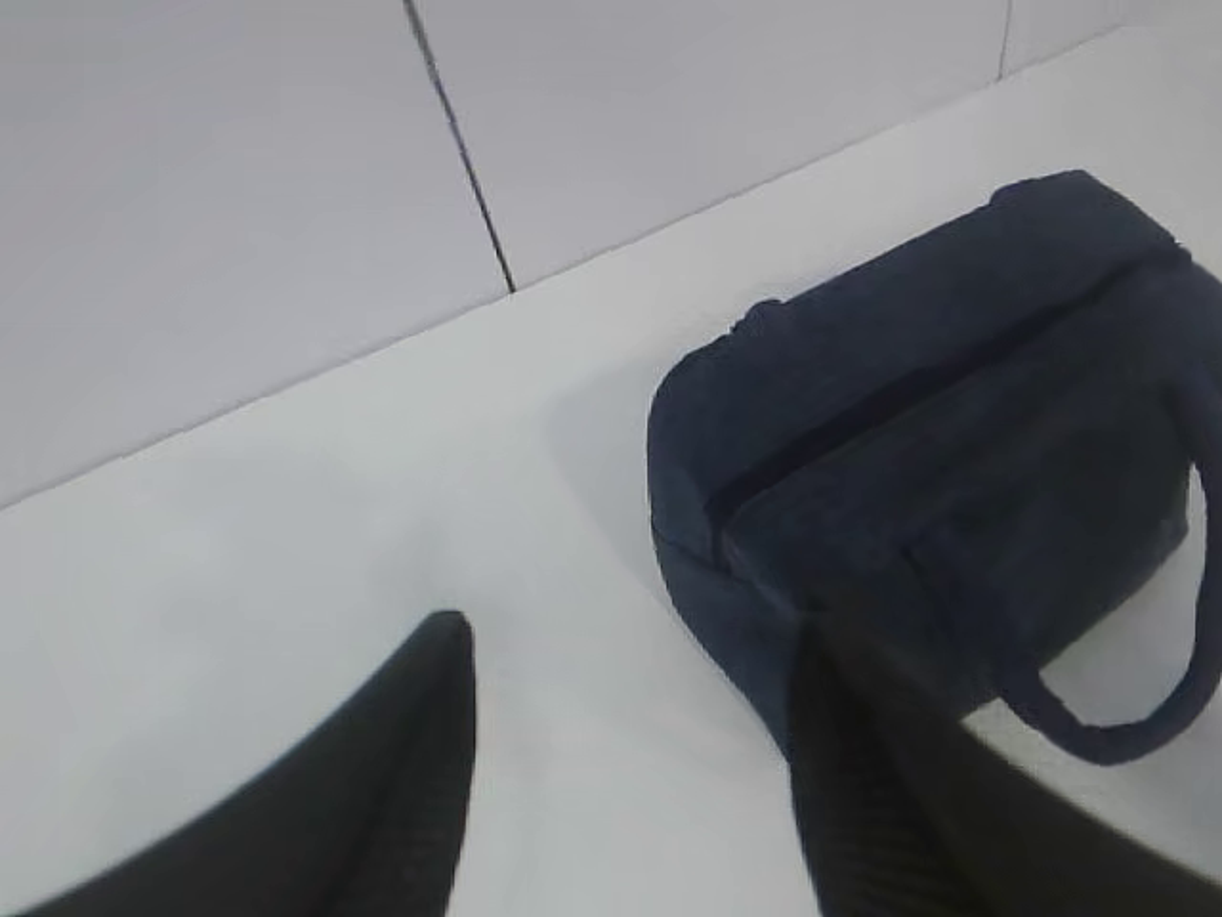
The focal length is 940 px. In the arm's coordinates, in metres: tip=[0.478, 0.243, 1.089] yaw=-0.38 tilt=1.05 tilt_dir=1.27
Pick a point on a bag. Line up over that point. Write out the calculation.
Bag: at (936, 442)
Going straight down, the gripper lands: below the image
Gap right in the image ≈ 0.085 m
Gap up in the image ≈ 0.144 m
Image right, in the arm's axes = (cos(yaw), sin(yaw)) = (cos(-0.38), sin(-0.38)) = (0.929, -0.371)
Image up, in the arm's axes = (-sin(yaw), cos(yaw)) = (0.371, 0.929)
Move = gap right × image right + gap up × image up = 0.085 × (0.929, -0.371) + 0.144 × (0.371, 0.929) = (0.132, 0.102) m
Goal = tip + move = (0.478, 0.243) + (0.132, 0.102) = (0.610, 0.345) m
Length of the move = √(0.132² + 0.102²) = 0.167 m
Lined up already (within 0.02 m)? 0.167 ≥ 0.02, so no
